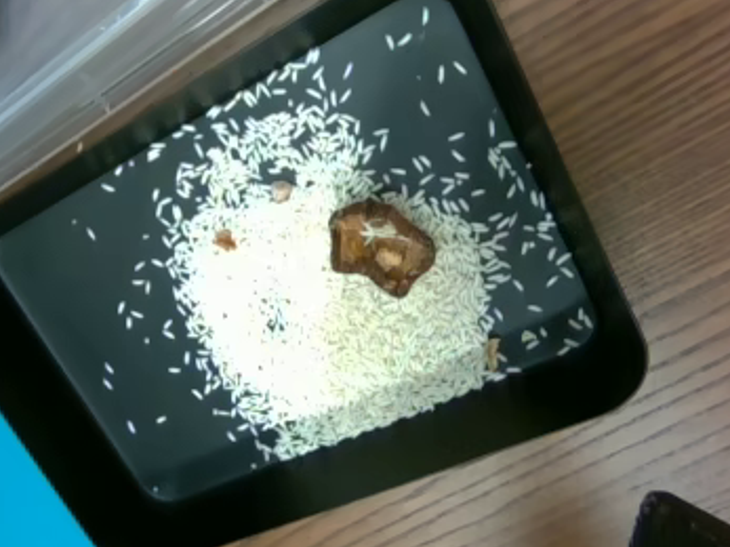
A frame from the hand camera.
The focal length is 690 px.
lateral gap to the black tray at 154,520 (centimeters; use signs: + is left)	+7.9
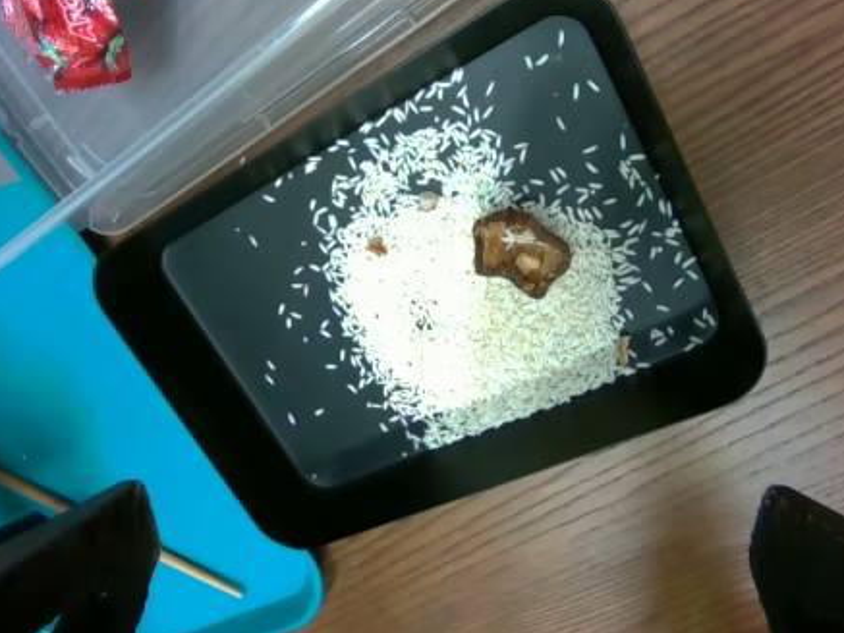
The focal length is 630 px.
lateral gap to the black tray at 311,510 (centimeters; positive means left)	+8.0
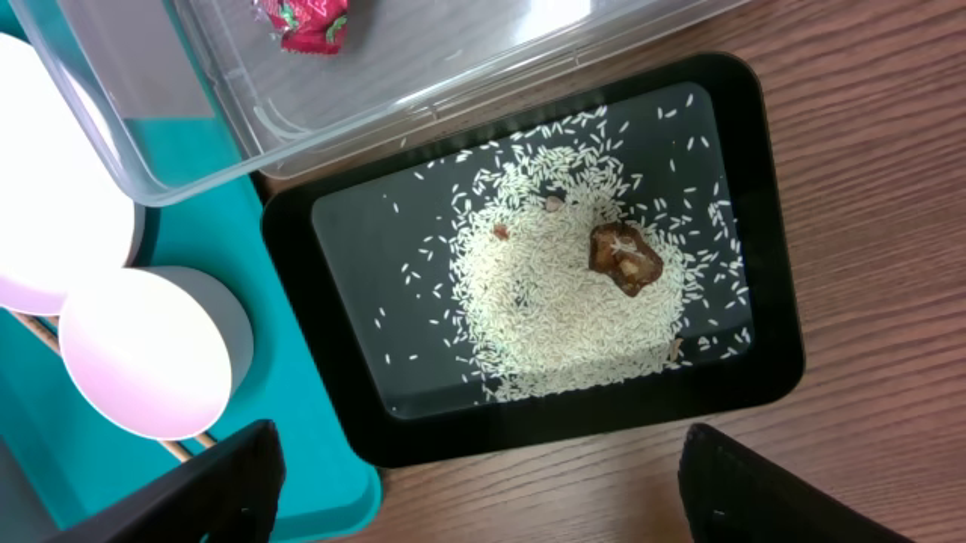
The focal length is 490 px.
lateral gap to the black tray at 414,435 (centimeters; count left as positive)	+4.6
